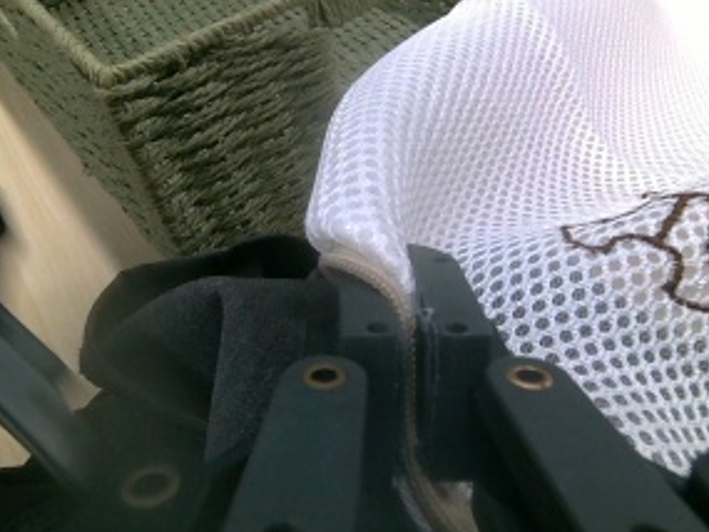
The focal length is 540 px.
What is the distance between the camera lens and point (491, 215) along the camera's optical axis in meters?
0.17

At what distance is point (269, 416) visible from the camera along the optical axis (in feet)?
0.21

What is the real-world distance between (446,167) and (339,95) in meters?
0.09

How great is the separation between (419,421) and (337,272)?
0.105 feet

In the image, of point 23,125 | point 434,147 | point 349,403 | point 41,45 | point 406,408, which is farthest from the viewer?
point 23,125

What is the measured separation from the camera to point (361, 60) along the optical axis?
1.202 feet

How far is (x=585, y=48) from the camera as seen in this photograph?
199 millimetres

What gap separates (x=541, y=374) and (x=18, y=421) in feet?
0.28

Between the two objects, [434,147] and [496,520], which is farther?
[434,147]

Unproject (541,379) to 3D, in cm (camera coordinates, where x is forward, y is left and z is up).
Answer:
(7.2, -2.5, -1.5)

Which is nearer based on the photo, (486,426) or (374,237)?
(486,426)

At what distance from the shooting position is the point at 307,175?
9.89 inches

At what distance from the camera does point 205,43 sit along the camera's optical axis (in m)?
0.18

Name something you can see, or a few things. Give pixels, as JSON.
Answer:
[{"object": "black garment", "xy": [192, 321]}]

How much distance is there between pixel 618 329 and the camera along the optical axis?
0.373 feet

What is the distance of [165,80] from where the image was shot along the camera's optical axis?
0.18m

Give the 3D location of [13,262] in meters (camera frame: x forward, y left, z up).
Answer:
(0.288, 0.184, 0.002)

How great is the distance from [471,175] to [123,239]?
0.20m
